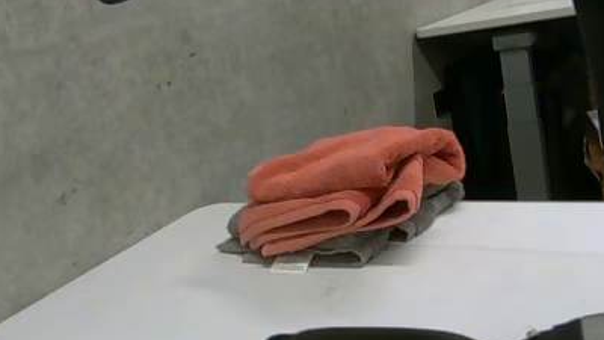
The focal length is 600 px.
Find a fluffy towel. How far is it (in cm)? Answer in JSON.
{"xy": [360, 182], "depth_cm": 62.1}
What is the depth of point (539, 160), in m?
1.571
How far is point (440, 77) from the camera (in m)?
1.954
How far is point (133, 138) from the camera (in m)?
0.884
